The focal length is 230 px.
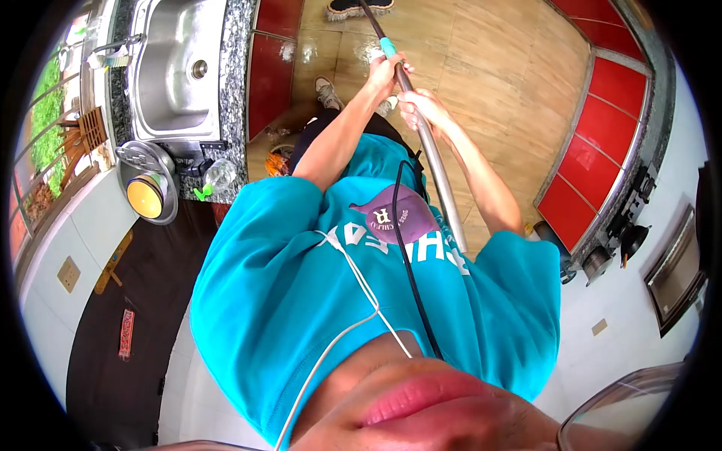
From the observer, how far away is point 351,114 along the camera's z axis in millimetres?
395

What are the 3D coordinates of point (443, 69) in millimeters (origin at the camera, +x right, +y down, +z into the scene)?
(459, -854, 1037)

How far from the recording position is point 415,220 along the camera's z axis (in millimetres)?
285

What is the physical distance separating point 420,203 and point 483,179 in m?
0.16

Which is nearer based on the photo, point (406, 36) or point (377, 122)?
point (377, 122)

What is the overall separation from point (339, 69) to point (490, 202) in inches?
42.60

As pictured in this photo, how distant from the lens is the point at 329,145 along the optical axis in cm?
38.2

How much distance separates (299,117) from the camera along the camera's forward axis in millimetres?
1165

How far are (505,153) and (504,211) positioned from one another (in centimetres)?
143.6

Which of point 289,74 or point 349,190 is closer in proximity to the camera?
point 349,190

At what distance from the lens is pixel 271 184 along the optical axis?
32.3cm

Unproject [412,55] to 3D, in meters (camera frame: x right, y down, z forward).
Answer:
(0.277, -0.911, 1.011)

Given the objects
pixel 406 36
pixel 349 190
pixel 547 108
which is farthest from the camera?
pixel 547 108

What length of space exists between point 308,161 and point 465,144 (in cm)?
27.9

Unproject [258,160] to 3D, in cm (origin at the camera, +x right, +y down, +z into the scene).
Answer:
(-71.3, -41.9, 144.0)

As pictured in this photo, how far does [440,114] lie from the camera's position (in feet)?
1.20

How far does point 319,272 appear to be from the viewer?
0.22 meters

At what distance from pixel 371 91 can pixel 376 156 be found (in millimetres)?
139

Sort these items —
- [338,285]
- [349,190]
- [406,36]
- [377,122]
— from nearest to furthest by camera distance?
1. [338,285]
2. [349,190]
3. [377,122]
4. [406,36]

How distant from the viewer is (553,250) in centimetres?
28.2

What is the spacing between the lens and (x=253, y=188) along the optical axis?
0.33 meters

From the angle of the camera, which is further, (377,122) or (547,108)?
(547,108)

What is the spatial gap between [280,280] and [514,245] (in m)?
0.34
